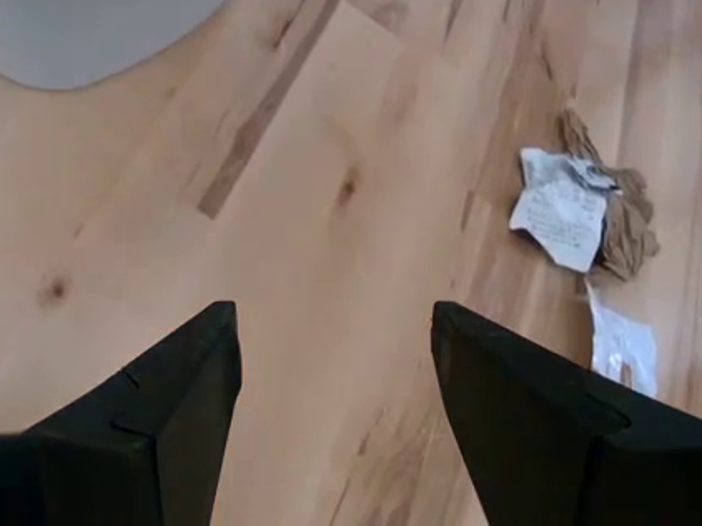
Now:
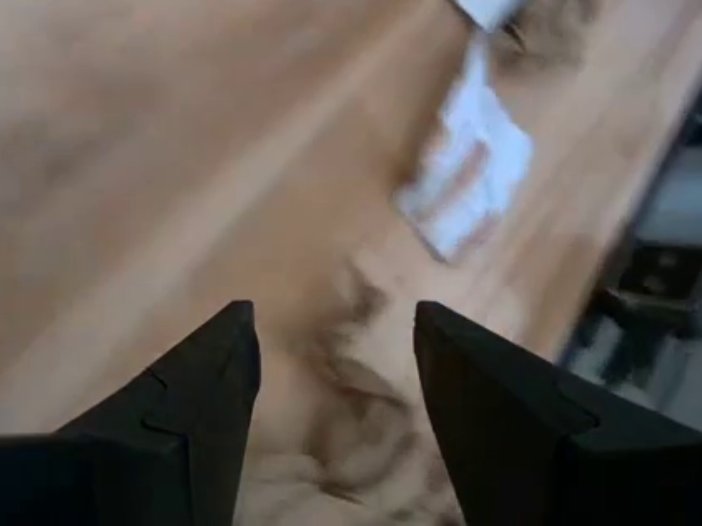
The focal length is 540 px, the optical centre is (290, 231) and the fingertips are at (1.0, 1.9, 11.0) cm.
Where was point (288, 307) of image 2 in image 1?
out of view
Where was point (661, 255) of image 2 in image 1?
out of view
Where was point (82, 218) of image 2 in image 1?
out of view
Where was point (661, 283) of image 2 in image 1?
out of view
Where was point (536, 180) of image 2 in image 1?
[668, 347]
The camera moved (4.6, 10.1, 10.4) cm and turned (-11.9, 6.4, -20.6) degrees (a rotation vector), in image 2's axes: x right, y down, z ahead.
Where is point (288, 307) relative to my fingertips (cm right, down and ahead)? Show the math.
In image 1: out of view, so can't triangulate
Depth by eye: about 19.5 cm
Right of the camera = (x - centre x) * depth / focal length = (288 - 290) * 19.5 / 540 = -0.1 cm
Down from the camera = (y - centre y) * depth / focal length = (307 - 231) * 19.5 / 540 = 2.7 cm
From the fingertips = (right, down, depth) - fingertips = (-0.1, 2.7, 19.5) - (1.0, 1.9, 11.0) = (-1.1, 0.8, 8.5) cm
If I closed now, would that point be between the fingertips? no
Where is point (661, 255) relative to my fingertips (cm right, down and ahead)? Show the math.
In image 1: out of view, so can't triangulate
Depth by eye: about 28.7 cm
Right of the camera: about 19.9 cm
Down from the camera: about 1.3 cm
From the fingertips = (right, down, depth) - fingertips = (19.9, 1.3, 28.7) - (1.0, 1.9, 11.0) = (18.9, -0.6, 17.7) cm
If I closed now, would that point be between the fingertips? no
